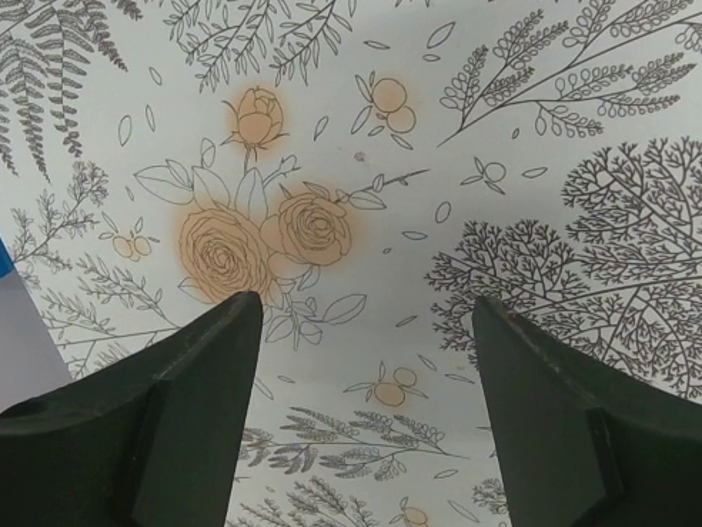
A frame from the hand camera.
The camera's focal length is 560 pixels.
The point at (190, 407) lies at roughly 9.7 cm from the camera.
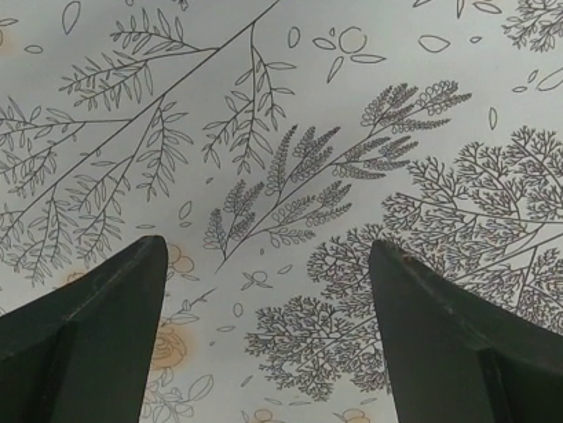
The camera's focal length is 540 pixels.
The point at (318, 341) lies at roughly 22.9 cm from the camera.
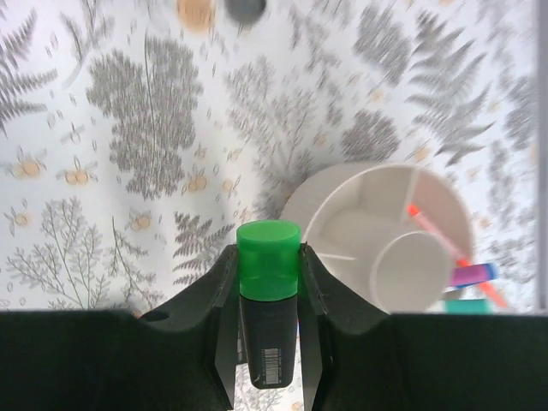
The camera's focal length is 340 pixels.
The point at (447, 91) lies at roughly 34.3 cm from the camera.
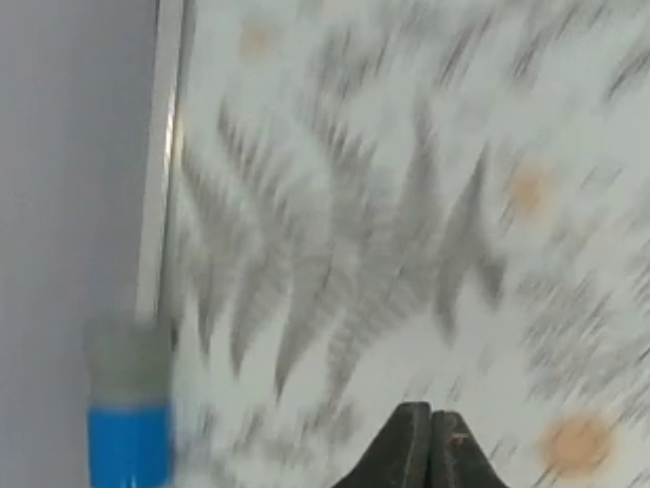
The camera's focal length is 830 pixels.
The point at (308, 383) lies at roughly 28.8 cm from the camera.
